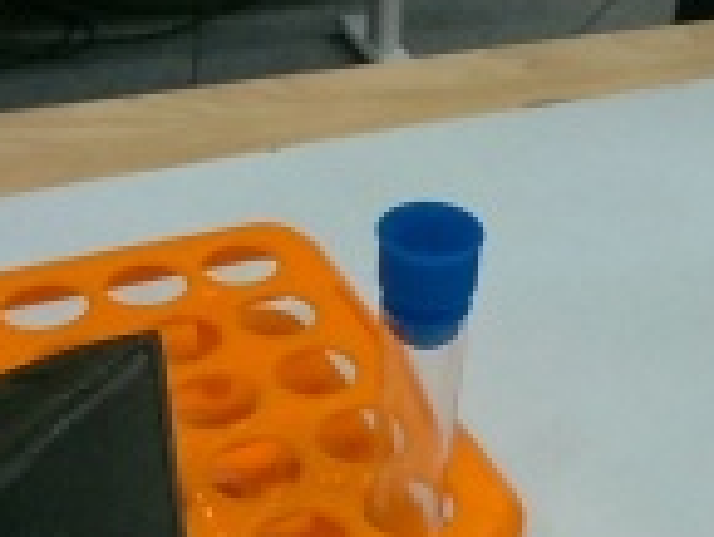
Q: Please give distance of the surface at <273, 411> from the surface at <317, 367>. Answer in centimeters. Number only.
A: 2.1
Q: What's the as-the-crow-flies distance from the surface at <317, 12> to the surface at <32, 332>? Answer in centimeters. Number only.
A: 194.5
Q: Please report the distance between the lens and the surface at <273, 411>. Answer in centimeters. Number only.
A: 23.3
